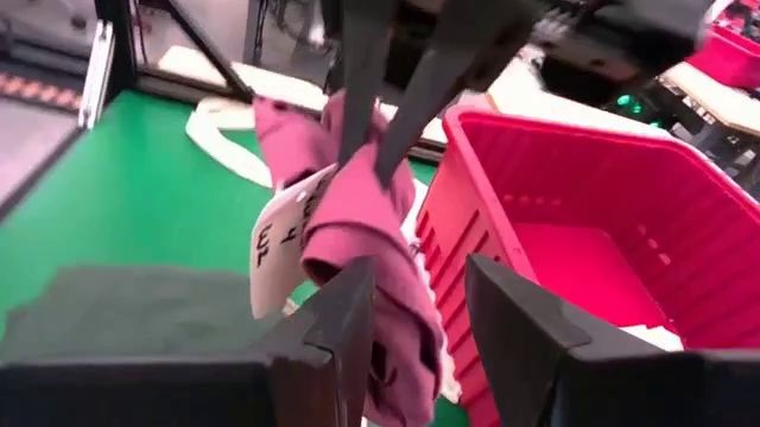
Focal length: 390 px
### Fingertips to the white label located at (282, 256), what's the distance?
58 mm

